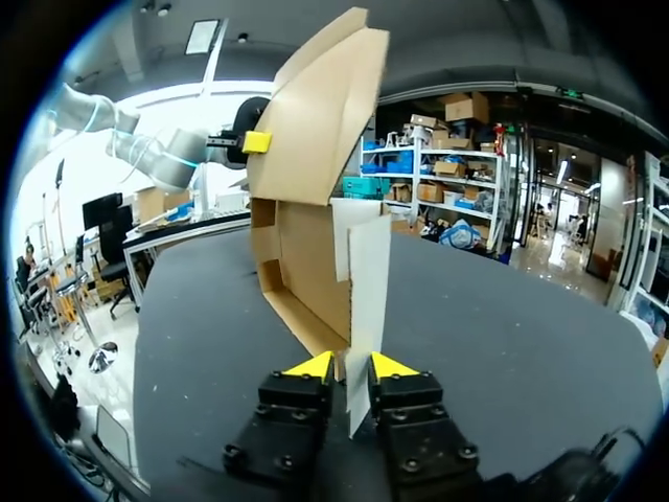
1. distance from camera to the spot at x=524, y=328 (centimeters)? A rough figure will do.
Roughly 22 cm
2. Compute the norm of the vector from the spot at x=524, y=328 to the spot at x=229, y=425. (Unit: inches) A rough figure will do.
Roughly 13 in
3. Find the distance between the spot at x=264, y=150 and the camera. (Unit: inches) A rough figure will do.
Roughly 8 in
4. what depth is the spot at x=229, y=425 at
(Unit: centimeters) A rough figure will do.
Roughly 11 cm
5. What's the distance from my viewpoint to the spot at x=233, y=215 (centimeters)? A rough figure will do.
Roughly 124 cm
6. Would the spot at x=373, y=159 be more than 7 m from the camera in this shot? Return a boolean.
False
